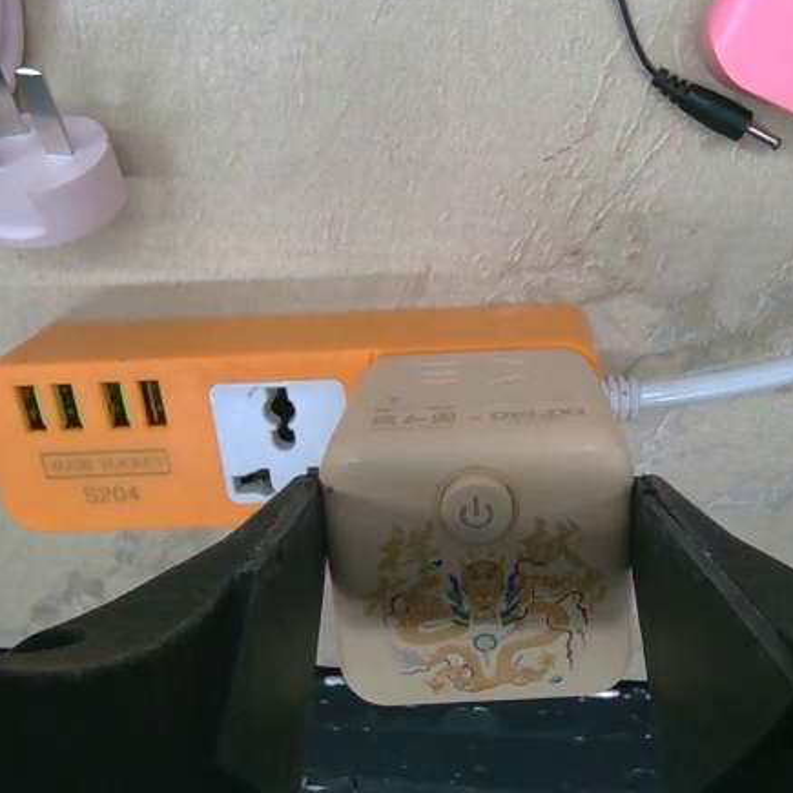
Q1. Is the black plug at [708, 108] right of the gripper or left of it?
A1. To center on the black plug at [708, 108], the arm must translate right.

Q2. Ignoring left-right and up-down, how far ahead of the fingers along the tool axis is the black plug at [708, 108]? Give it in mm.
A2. The fingertips would draw level with the black plug at [708, 108] after a forward move of 100 mm.

